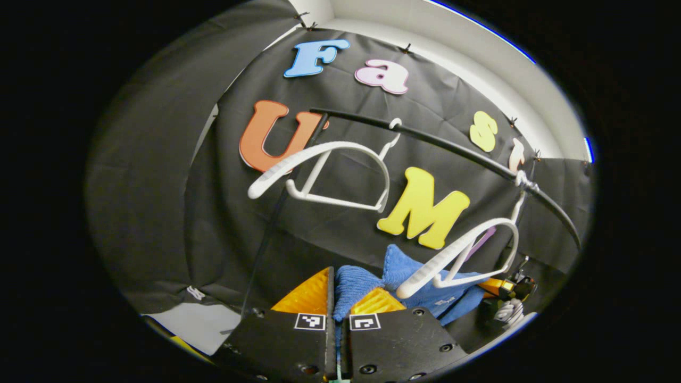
Query: The rail seen at (441, 143) is how far from the camera?
Options: 115 millimeters | 210 millimeters | 386 millimeters
Result: 210 millimeters
Query: Check: the point at (247, 149) nearer than 1200 millimeters to camera?
Options: Yes | No
Result: Yes
Query: How far does the point at (375, 192) lie from the point of view of this shot?
Options: 559 millimeters | 941 millimeters | 1584 millimeters
Result: 559 millimeters
Query: Which of the point at (480, 178) and the point at (322, 69) is the camera farther from?
Options: the point at (322, 69) | the point at (480, 178)
Result: the point at (480, 178)
Query: Is the point at (274, 280) at a shallower depth than the point at (312, 300)?
Options: Yes | No
Result: No
Query: The point at (274, 280) to the rail seen at (441, 143), how far?
Options: 792 millimeters | 1255 millimeters
Result: 792 millimeters
Query: Let me know whether the point at (288, 200) is farther from the camera than 800 millimeters.
Options: No | Yes
Result: No
Query: The point at (312, 300) from the point at (322, 69), distance?
Options: 738 millimeters | 464 millimeters
Result: 738 millimeters
